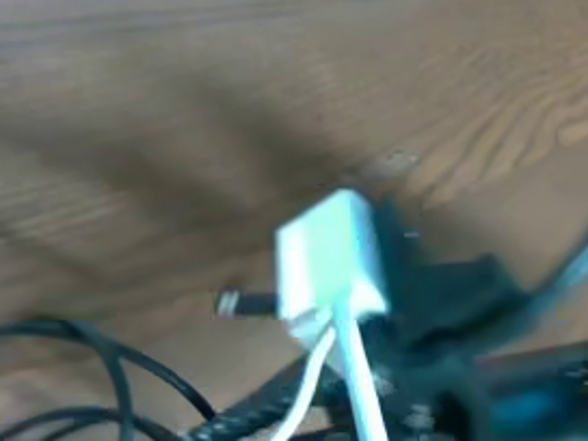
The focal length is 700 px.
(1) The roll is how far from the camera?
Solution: No roll in this image.
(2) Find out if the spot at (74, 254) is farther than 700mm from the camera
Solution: No.
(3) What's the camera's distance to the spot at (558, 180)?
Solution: Approx. 644mm.
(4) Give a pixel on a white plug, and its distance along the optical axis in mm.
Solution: (327, 258), 173mm
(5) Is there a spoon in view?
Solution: No.
